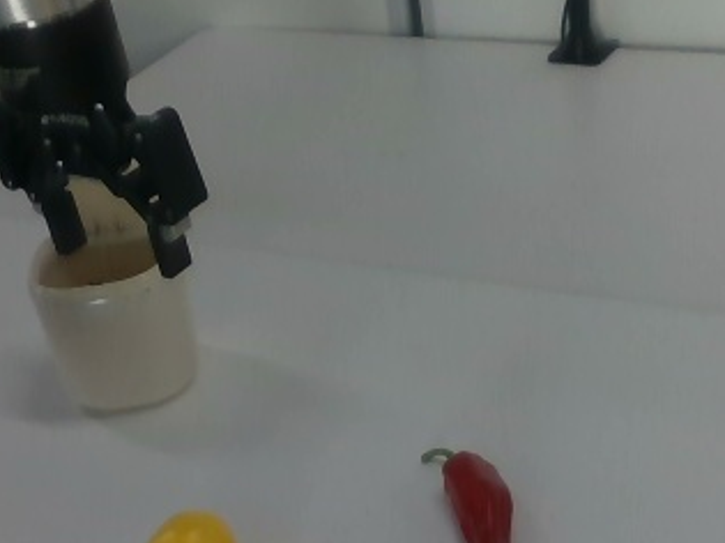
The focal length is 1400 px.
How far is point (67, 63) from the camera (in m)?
0.762
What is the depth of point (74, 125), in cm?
80.3
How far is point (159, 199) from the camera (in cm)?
79.4
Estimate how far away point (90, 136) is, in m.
0.800
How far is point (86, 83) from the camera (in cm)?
77.2
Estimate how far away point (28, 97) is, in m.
0.772
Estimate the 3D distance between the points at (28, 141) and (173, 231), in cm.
12.3
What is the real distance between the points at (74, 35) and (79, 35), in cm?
0.3
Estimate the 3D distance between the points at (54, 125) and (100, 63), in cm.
6.0
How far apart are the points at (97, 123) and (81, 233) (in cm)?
12.1
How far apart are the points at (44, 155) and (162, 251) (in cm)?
8.9
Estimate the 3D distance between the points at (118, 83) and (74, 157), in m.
0.052
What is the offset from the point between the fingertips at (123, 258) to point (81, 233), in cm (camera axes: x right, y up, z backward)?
-3.1, 1.8, -2.6
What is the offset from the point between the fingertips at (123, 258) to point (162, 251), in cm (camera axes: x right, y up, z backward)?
3.1, 0.1, 4.4
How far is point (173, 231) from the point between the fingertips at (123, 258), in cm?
6.4
